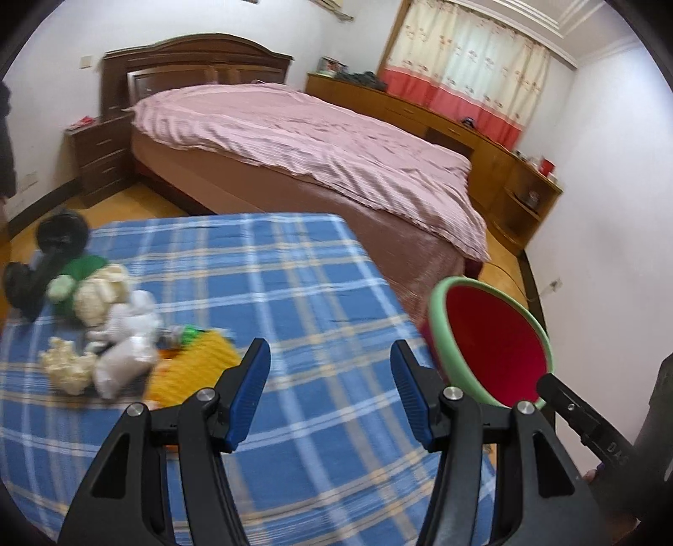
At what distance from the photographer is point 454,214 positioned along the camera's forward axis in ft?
2.357

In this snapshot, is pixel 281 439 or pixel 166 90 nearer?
pixel 281 439

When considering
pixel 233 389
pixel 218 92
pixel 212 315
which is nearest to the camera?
pixel 233 389

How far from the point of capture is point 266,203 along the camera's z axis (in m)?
0.877

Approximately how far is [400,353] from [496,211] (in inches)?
107.09

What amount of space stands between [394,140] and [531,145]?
7.120 feet

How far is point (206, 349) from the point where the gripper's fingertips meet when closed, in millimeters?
115

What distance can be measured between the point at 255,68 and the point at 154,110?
135.9 centimetres

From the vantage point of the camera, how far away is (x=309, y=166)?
0.805 m

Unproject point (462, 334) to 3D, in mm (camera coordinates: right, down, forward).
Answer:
(241, 105, 432)

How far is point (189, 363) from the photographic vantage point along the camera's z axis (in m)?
0.168

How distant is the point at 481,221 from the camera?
0.748 metres

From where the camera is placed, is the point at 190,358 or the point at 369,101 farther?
the point at 369,101

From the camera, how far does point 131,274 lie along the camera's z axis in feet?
0.809

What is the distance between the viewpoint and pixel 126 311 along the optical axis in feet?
0.585

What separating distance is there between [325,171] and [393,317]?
0.634 meters

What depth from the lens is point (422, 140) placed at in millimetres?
1770

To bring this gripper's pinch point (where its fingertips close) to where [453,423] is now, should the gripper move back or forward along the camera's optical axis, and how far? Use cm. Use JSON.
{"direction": "back", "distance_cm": 6.8}

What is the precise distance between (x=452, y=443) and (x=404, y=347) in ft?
0.182

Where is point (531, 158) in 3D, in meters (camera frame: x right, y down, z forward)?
(2.237, -1.349, 2.042)

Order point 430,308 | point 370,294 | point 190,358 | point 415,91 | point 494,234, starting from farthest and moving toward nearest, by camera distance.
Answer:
point 415,91 > point 494,234 > point 370,294 > point 430,308 > point 190,358

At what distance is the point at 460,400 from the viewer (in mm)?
71

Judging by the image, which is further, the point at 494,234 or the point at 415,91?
the point at 415,91

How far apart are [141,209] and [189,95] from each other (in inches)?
33.01

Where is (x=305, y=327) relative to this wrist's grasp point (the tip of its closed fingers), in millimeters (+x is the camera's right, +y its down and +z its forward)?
(-29, 18, 139)

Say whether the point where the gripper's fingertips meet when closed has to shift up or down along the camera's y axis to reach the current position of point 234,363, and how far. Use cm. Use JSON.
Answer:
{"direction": "down", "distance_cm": 3.8}

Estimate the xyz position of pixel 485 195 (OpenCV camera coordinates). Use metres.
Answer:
(1.652, -0.899, 2.370)
